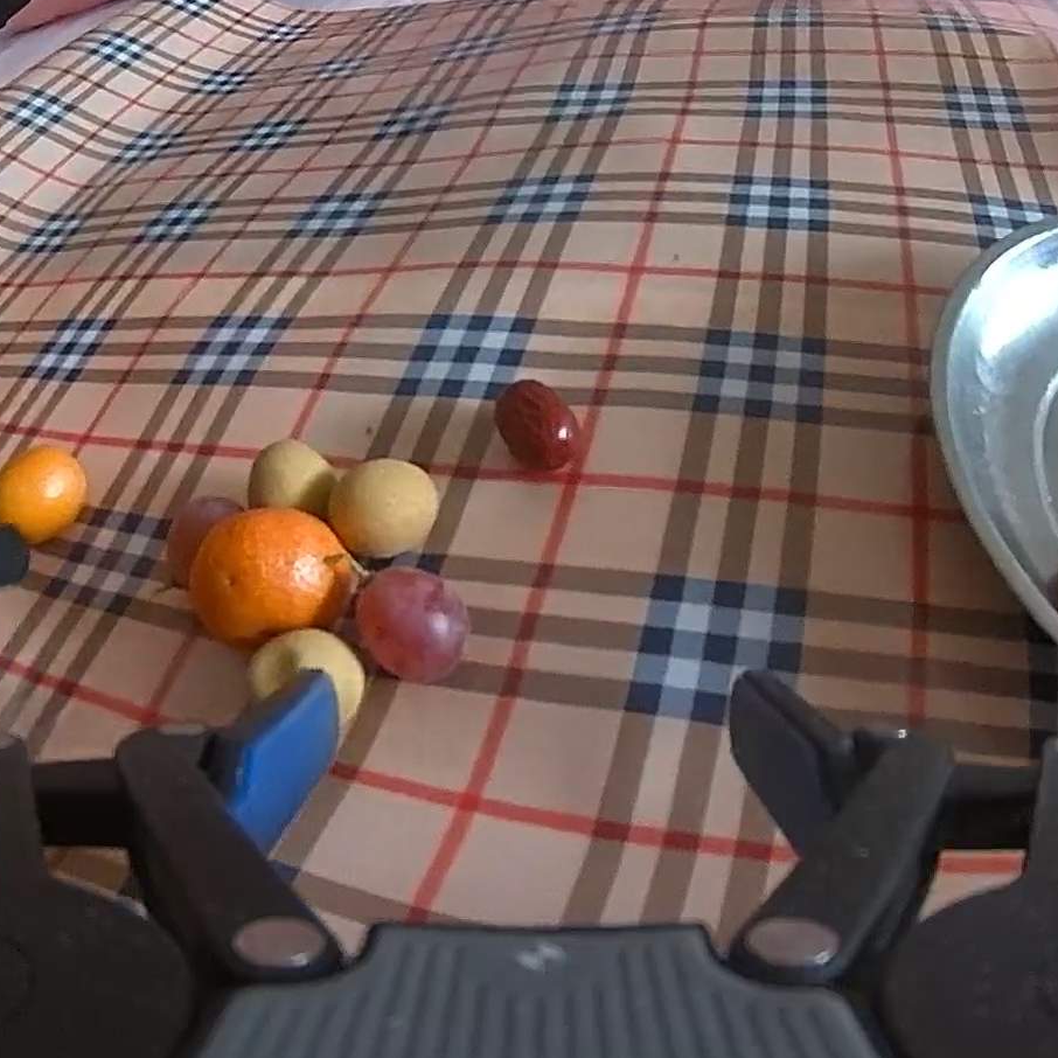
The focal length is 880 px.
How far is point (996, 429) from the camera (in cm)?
22.9
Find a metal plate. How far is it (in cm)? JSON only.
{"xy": [988, 363], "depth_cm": 23.9}
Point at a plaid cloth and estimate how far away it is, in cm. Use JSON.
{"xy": [660, 224], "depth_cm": 32.6}
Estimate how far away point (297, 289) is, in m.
0.348
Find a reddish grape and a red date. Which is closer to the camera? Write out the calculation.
Reddish grape: pixel (410, 620), depth ≈ 20.6 cm
Red date: pixel (540, 424), depth ≈ 24.9 cm
Depths: 20.6 < 24.9
Closer to the camera: reddish grape
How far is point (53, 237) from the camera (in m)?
0.439
